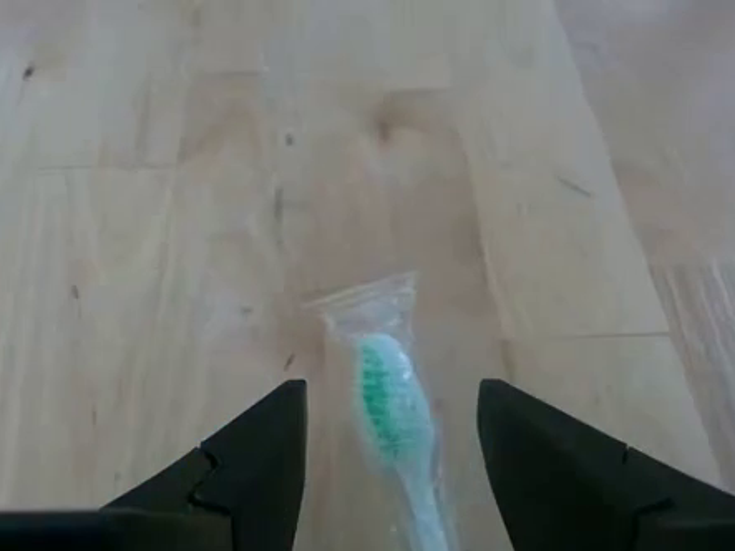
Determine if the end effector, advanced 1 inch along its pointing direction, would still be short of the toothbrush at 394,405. no
